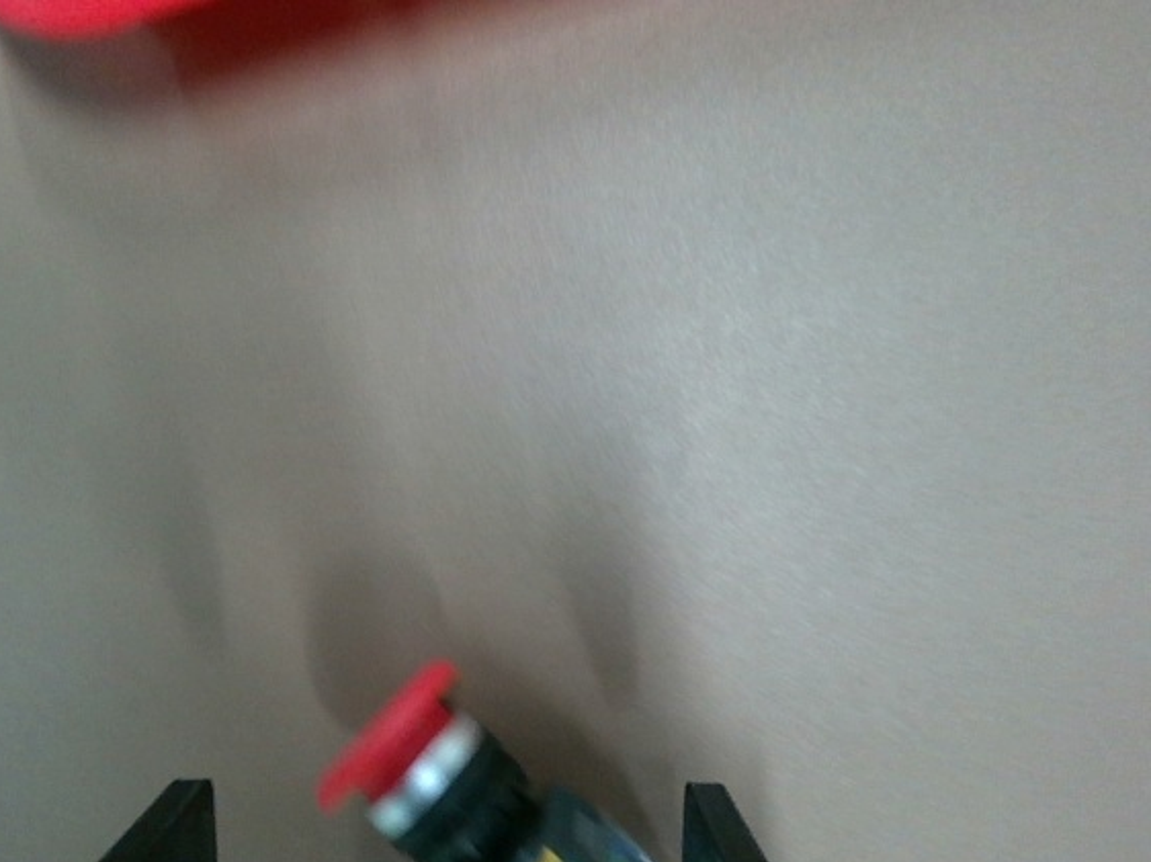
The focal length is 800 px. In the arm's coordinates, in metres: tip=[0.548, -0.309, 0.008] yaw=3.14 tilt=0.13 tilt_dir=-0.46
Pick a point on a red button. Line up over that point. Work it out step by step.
Red button: at (437, 768)
Spot straight below the gripper: (452, 800)
Offset right in the image ~ 0.002 m
Offset up in the image ~ 0.014 m
Image right, in the arm's axes = (cos(yaw), sin(yaw)) = (cos(3.14), sin(3.14)) = (-1.000, 0.002)
Image up, in the arm's axes = (-sin(yaw), cos(yaw)) = (-0.002, -1.000)
Move = offset right * image right + offset up * image up = 0.002 * (-1.000, 0.002) + 0.014 * (-0.002, -1.000) = (-0.002, -0.014) m
Goal = tip + move = (0.548, -0.309) + (-0.002, -0.014) = (0.546, -0.323) m
Length of the move = sqrt((-0.002)**2 + (-0.014)**2) = 0.014 m
Lined up before moving (within 0.02 m)? 0.014 < 0.02, so yes
